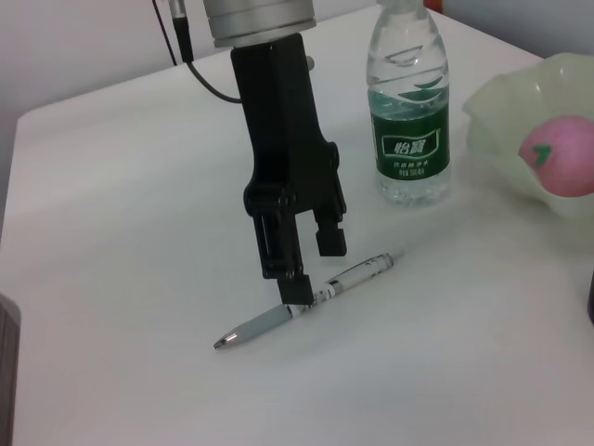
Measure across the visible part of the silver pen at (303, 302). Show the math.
Real span: about 15.2 cm
Edges: (216, 348), (401, 252)
Span in the image = sqrt((401 - 216)^2 + (348 - 252)^2) = 208 px
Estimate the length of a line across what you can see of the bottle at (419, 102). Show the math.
Real span: about 5.8 cm
Edges: (369, 104), (448, 102)
Span in the image = sqrt((448 - 369)^2 + (104 - 102)^2) = 79 px
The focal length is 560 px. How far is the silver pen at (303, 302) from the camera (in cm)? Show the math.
Distance = focal length * real span / span in the image = 560 * 15.2 / 208 = 40.9 cm
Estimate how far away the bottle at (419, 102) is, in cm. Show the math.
Distance = focal length * real span / span in the image = 560 * 5.8 / 79 = 41.1 cm
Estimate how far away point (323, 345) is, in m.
0.364
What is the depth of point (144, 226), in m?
0.512
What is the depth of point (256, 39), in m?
0.282
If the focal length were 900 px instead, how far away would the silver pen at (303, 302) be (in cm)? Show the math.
Distance = focal length * real span / span in the image = 900 * 15.2 / 208 = 65.8 cm
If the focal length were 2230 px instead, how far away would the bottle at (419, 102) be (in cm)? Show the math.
Distance = focal length * real span / span in the image = 2230 * 5.8 / 79 = 163.7 cm
